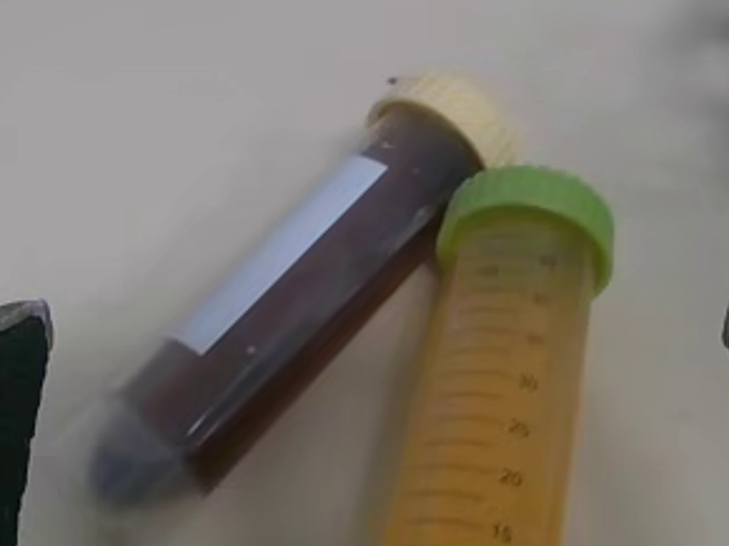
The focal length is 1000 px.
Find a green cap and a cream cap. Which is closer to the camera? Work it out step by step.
Green cap: pixel (534, 204), depth: about 18.4 cm
Cream cap: pixel (449, 108), depth: about 20.8 cm
Depths: 18.4 < 20.8
Answer: green cap
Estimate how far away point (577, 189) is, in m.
0.18
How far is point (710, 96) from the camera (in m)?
0.24
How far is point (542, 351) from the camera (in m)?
0.17
